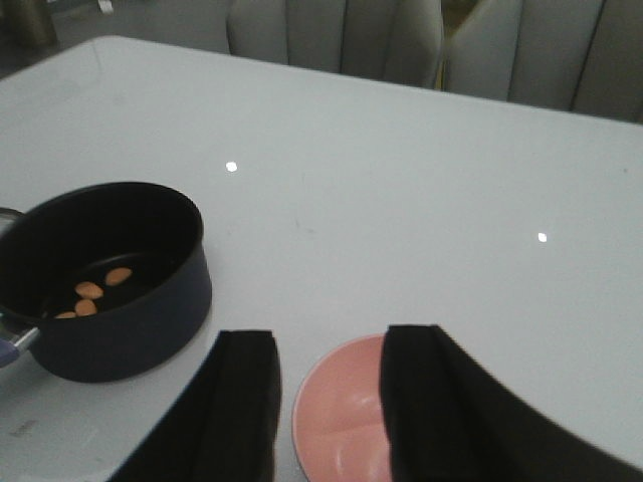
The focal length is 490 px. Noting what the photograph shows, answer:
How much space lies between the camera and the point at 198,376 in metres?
0.091

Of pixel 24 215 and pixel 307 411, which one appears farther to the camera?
pixel 24 215

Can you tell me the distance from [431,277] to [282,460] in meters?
0.224

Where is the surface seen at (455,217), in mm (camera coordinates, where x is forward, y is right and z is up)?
(559, 155, 13)

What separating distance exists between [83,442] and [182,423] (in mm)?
347

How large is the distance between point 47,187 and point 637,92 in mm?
971

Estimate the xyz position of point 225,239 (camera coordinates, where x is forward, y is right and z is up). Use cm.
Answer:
(54.0, -10.2, -1.1)

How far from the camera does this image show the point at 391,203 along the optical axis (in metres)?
0.583

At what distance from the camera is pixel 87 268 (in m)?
0.490

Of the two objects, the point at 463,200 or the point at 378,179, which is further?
the point at 378,179

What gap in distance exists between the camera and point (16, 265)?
0.417 meters

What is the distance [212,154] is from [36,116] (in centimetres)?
31.9

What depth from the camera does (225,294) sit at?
475 millimetres

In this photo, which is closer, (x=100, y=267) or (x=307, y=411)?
(x=307, y=411)

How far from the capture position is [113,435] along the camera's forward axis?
14.50 inches

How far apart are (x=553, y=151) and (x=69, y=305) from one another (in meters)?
0.601

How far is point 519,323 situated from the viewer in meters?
0.440

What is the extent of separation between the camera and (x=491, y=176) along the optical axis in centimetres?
62.1

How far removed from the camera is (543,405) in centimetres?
37.9

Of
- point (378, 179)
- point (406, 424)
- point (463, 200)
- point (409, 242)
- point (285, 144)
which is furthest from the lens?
point (285, 144)

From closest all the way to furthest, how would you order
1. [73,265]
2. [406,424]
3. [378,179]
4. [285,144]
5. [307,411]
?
[406,424]
[307,411]
[73,265]
[378,179]
[285,144]

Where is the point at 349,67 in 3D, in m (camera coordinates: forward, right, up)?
(1.156, 0.071, 0.377)

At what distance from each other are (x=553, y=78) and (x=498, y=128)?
1.173 ft
